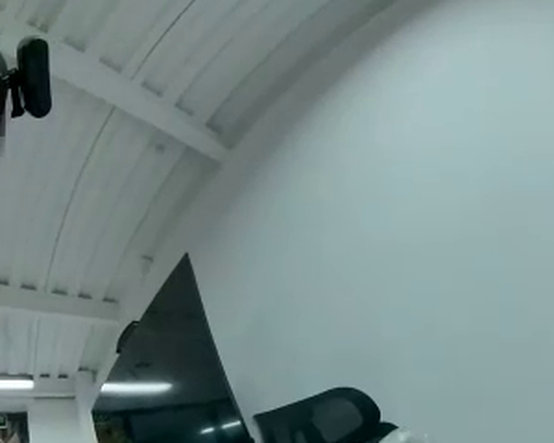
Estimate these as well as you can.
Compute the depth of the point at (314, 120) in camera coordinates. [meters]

1.40 meters

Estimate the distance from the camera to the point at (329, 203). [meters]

1.12 meters

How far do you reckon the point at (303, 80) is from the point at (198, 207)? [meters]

0.97 meters

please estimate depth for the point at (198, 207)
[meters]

1.88 meters

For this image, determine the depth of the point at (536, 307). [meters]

0.48 meters

